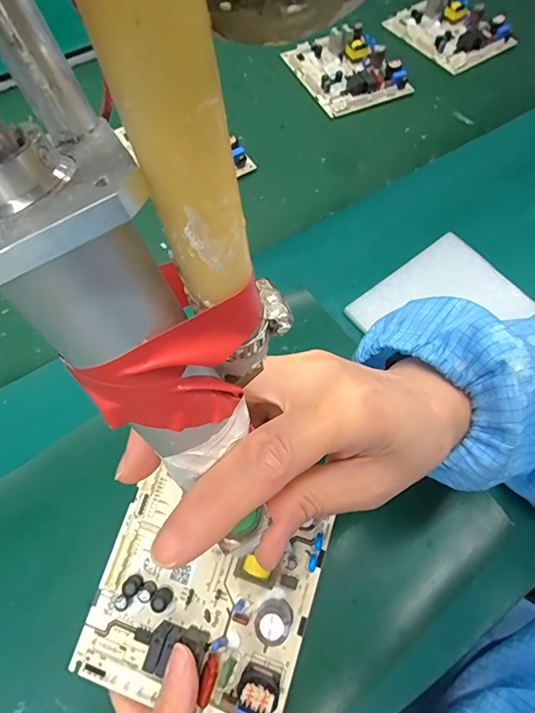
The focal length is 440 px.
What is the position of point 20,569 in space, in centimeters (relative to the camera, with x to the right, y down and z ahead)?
(-17.8, 15.4, 31.7)

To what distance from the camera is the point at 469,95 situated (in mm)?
546

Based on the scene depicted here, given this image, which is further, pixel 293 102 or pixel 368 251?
pixel 293 102

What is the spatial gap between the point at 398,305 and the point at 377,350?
7.09 inches

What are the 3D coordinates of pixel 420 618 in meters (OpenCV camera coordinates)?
(0.105, 0.179, 0.301)

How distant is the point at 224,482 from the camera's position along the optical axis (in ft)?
0.41

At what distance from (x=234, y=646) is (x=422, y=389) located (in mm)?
175

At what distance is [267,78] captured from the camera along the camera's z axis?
0.57 meters

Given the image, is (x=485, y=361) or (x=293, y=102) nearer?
(x=485, y=361)

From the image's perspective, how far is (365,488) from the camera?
6.56 inches

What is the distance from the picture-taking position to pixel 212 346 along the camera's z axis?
0.10 m

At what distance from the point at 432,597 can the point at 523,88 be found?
63.6 cm

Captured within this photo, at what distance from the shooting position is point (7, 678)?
0.913 feet

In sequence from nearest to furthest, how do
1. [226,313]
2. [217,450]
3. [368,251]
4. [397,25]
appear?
[226,313], [217,450], [368,251], [397,25]

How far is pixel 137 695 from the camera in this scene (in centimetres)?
23.4

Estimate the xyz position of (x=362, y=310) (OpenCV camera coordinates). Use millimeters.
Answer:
(83, -40, 386)

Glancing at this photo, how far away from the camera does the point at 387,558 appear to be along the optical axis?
0.32 m

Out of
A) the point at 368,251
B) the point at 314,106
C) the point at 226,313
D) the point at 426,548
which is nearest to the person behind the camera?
the point at 226,313

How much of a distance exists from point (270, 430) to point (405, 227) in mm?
378

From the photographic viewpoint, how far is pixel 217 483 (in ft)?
0.41

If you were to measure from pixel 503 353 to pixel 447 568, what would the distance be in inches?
7.48

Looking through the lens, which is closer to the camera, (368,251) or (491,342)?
(491,342)

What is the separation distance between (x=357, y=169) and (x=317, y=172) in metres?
0.05
